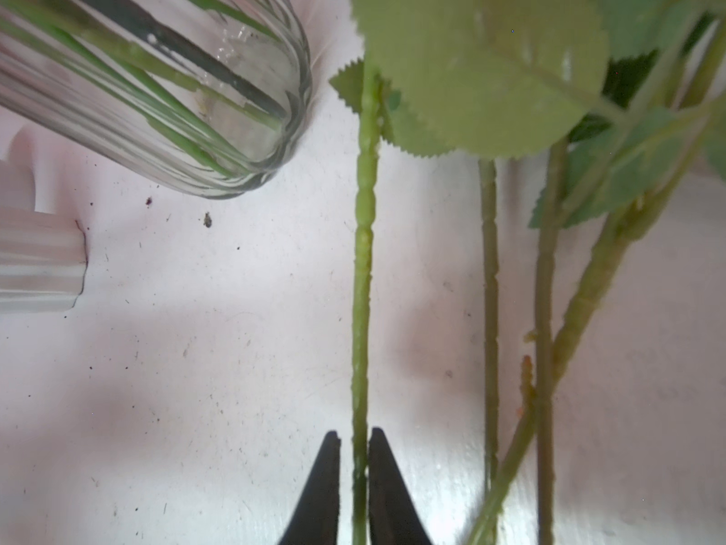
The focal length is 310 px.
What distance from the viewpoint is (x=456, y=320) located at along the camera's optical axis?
0.385 feet

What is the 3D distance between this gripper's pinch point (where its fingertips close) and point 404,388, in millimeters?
36

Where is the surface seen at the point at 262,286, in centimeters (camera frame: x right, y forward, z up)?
(-5.4, 16.4, -0.7)

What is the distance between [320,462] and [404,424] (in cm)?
5.5

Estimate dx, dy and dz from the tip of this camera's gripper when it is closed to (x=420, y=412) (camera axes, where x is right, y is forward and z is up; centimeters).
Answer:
(2.4, 2.7, -0.1)

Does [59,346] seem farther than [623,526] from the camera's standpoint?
Yes

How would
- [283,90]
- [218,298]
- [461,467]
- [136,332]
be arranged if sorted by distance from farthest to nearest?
1. [136,332]
2. [218,298]
3. [283,90]
4. [461,467]

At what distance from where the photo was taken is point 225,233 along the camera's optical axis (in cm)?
17.9

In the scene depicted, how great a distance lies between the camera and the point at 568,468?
10.0cm

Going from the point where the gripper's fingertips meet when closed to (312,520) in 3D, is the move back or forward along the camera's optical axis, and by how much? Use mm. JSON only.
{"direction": "back", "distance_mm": 33}

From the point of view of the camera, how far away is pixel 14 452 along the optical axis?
31.7 cm

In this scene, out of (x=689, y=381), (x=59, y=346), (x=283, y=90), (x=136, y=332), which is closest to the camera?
(x=689, y=381)

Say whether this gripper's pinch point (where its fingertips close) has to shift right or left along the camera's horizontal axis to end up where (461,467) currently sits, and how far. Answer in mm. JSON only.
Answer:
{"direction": "right", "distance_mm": 38}

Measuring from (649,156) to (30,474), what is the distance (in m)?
0.502

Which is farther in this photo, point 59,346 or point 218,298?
point 59,346

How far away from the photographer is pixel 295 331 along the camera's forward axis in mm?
152

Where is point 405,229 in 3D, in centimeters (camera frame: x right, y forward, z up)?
(1.8, 12.8, 1.7)

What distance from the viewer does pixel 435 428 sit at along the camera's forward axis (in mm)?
119

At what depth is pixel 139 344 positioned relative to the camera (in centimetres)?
21.6

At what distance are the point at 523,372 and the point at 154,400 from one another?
0.226m

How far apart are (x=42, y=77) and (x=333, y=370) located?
0.450ft

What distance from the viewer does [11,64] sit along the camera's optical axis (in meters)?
0.084

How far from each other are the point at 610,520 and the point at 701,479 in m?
0.026

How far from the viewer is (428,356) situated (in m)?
0.122

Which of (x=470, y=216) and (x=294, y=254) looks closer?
(x=470, y=216)

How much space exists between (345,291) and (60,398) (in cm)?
31.6

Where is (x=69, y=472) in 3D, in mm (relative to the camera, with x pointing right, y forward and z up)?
(-254, 257, -161)
